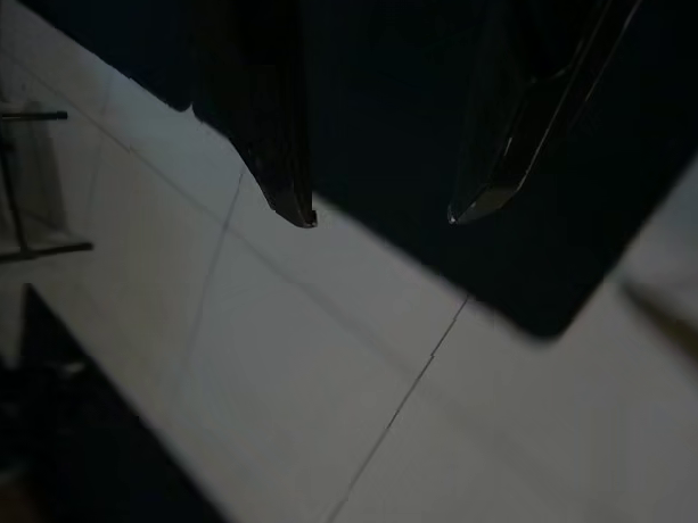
range to the point at (277, 192): 9 centimeters
the point at (334, 381) distance to camera: 83 centimeters
sensor-to-point at (281, 212) distance: 10 centimeters
